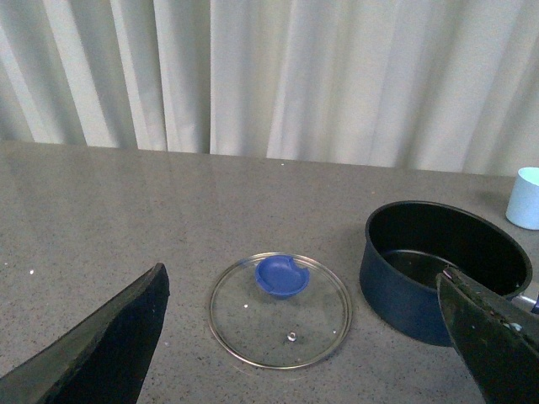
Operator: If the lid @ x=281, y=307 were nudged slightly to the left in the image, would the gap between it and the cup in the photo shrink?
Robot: no
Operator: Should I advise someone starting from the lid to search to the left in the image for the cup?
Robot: no
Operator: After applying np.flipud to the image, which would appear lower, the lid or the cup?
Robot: the cup
